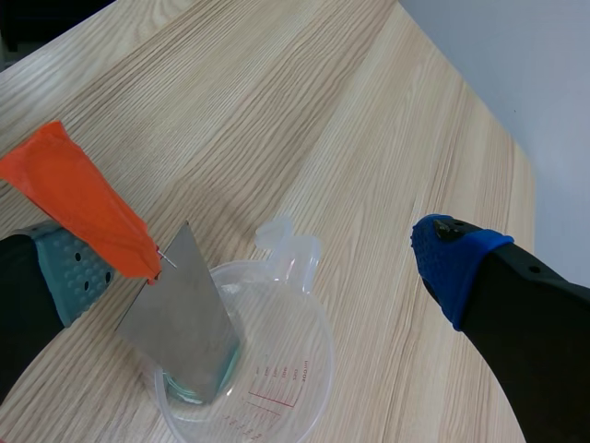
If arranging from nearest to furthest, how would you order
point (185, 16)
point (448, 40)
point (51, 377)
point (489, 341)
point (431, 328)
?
1. point (489, 341)
2. point (51, 377)
3. point (185, 16)
4. point (431, 328)
5. point (448, 40)

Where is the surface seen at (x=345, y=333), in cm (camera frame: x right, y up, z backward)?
(3.9, -10.0, -31.4)

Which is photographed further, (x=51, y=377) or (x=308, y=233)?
(x=308, y=233)

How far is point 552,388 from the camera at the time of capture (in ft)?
0.222

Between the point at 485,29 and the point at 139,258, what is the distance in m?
0.733

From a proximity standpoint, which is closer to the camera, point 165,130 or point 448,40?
point 165,130

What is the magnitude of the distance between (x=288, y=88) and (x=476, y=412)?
39.2 cm

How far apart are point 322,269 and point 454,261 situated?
0.755 ft

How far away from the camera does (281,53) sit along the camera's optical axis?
0.375 meters

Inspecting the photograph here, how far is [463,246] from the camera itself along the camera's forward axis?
0.297 feet

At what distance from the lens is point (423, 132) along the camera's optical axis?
484mm

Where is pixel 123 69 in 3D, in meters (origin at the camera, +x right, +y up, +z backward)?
(-0.134, 0.114, -0.272)

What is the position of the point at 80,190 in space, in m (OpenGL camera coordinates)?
(-0.050, 0.007, -0.082)

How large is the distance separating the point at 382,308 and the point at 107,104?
0.951 feet

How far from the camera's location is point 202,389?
211mm

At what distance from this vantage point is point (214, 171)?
0.953ft

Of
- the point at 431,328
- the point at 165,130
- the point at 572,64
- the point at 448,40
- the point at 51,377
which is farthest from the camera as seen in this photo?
the point at 448,40

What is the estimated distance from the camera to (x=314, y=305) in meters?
0.200

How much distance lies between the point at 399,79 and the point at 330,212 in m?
0.256

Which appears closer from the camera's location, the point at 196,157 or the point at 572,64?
the point at 196,157

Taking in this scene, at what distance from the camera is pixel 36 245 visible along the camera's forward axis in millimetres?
78

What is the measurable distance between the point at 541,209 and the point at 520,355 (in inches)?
28.73

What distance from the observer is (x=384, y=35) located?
504mm
